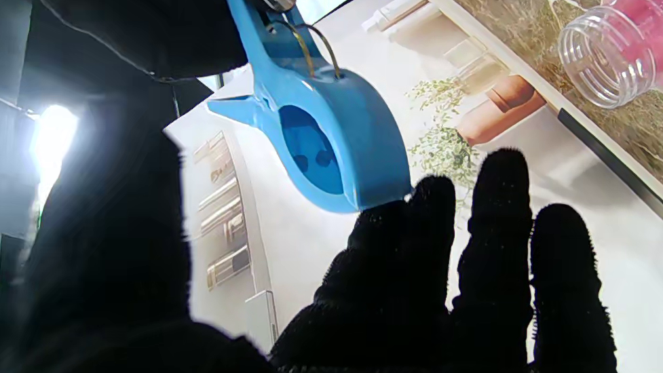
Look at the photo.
Input: Compute the depth of the spot at (486, 86) in camera coordinates. Answer in centimeters.
Output: 71.3
Input: Checking: how far is the spot at (264, 279) from my camera right now (centimeters)?
Output: 73.7
Input: If you measured from the camera, how much farther would the spot at (458, 74) be than the spot at (585, 4) (centimeters)?
Output: 42.2
Input: Along the viewing direction, how far away is the spot at (570, 41) (centimeters)?
Output: 17.5
Input: how far away is the spot at (459, 105) from the camera in this shot
Answer in centimeters.
Output: 72.7
Input: Can you estimate how far the spot at (652, 313) is from the spot at (458, 74) (centimeters)?
Output: 54.1
